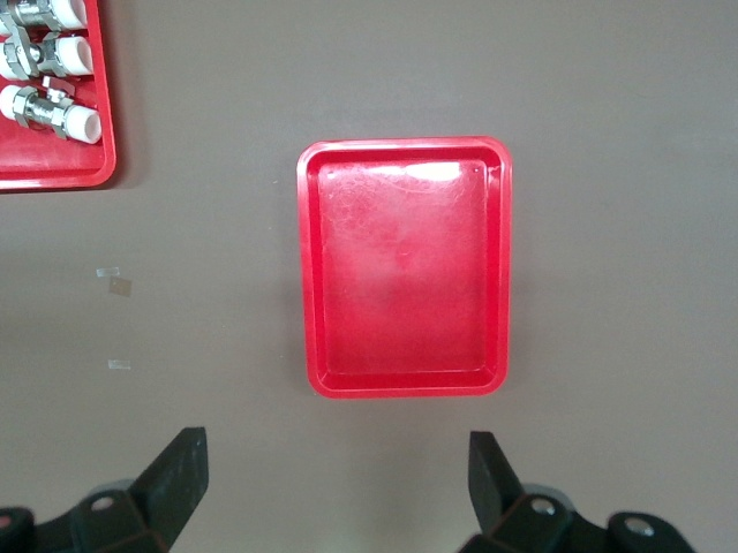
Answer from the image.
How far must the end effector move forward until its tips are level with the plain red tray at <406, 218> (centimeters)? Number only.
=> 43.2
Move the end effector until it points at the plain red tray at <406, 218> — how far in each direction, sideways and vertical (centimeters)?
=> right: 6.0 and up: 8.9
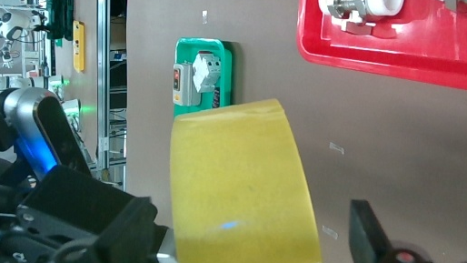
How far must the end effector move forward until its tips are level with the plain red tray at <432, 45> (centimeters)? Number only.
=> 21.9
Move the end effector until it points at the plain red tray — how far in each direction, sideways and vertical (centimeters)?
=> right: 17.8 and up: 7.3
